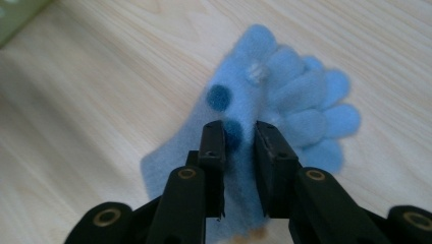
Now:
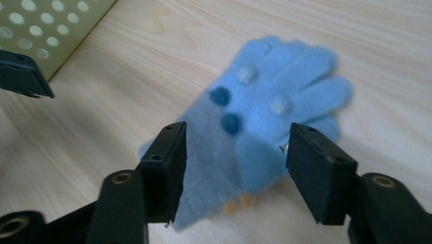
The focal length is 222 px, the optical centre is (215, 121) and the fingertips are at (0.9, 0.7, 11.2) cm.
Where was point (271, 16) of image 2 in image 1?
[287, 20]
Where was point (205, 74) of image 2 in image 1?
[207, 74]
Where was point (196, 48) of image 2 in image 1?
[199, 40]
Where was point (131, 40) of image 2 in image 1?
[119, 13]
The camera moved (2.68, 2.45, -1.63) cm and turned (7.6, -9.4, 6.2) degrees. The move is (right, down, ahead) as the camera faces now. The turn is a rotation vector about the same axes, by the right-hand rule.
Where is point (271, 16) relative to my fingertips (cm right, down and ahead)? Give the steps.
Match in image 1: (287, 20)
Lens distortion: small
Corrected for the turn = (287, 20) rotated by (-7.6, 9.4, -6.2) degrees = (314, 39)
Shift in x = 314 - 271 = 43 px
Pixels from centre = 314 - 215 = 99 px
Depth = (focal length × move right - pixels from centre × move ahead) / shift = (222 × 2.68 - 99 × (-1.63)) / 43 = (594.96 - (-161.37)) / 43 = 756.33 / 43 = 17.6 cm
Right of the camera = (x - centre x) × depth / focal length = (271 - 215) × 17.6 / 222 = 4.4 cm
Down from the camera = (y - centre y) × depth / focal length = (16 - 121) × 17.6 / 222 = -8.3 cm
From the fingertips = (right, down, depth) - fingertips = (4.4, -8.3, 17.6) - (0.9, 0.7, 11.2) = (3.5, -9.0, 6.4) cm
Between the fingers? no
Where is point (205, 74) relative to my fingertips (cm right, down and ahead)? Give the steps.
Match in image 1: (207, 74)
Lens distortion: small
Corrected for the turn = (207, 74) rotated by (-7.6, 9.4, -6.2) degrees = (240, 103)
Shift in x = 240 - 205 = 35 px
Pixels from centre = 240 - 215 = 25 px
Depth = (focal length × move right - pixels from centre × move ahead) / shift = (222 × 2.68 - 25 × (-1.63)) / 35 = (594.96 - (-40.75)) / 35 = 635.71 / 35 = 18.2 cm
Right of the camera = (x - centre x) × depth / focal length = (205 - 215) × 18.2 / 222 = -0.8 cm
Down from the camera = (y - centre y) × depth / focal length = (74 - 121) × 18.2 / 222 = -3.9 cm
From the fingertips = (right, down, depth) - fingertips = (-0.8, -3.9, 18.2) - (0.9, 0.7, 11.2) = (-1.7, -4.6, 7.0) cm
Between the fingers? no
